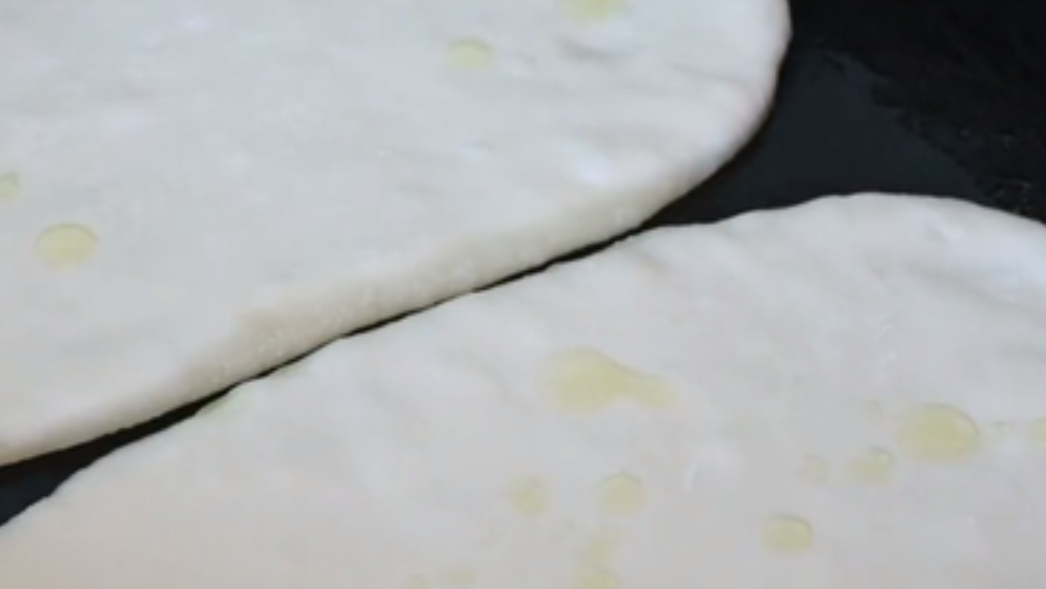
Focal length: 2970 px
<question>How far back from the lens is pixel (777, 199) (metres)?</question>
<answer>About 0.448 metres from the camera.</answer>
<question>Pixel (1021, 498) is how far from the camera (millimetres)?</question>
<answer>Around 402 millimetres.</answer>
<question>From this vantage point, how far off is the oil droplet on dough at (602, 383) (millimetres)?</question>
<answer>It's roughly 414 millimetres from the lens.</answer>
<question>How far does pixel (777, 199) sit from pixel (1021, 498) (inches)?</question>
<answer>Roughly 2.6 inches in a straight line.</answer>
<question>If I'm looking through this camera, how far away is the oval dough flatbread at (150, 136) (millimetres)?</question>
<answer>The oval dough flatbread at (150, 136) sits about 444 millimetres away.</answer>
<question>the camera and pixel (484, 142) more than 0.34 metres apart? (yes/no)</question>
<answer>yes</answer>
